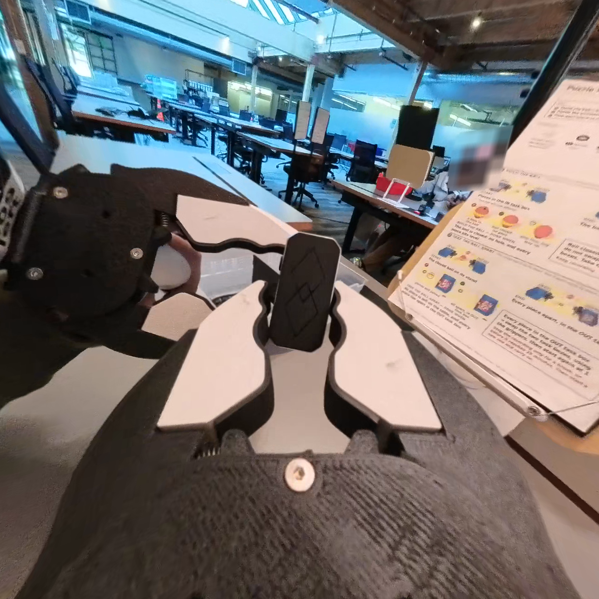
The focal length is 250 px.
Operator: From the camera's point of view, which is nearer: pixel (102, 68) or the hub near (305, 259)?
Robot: I'd say the hub near (305, 259).
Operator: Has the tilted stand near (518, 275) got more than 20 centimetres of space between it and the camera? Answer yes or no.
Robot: Yes.
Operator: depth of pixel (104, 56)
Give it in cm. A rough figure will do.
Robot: The camera is 490 centimetres from pixel (104, 56).
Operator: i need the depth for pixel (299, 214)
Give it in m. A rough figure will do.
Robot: Pixel (299, 214) sits about 0.98 metres away.
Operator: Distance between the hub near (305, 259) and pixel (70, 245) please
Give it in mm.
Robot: Around 113 millimetres, point to point.
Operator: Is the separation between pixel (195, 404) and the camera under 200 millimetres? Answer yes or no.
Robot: Yes.
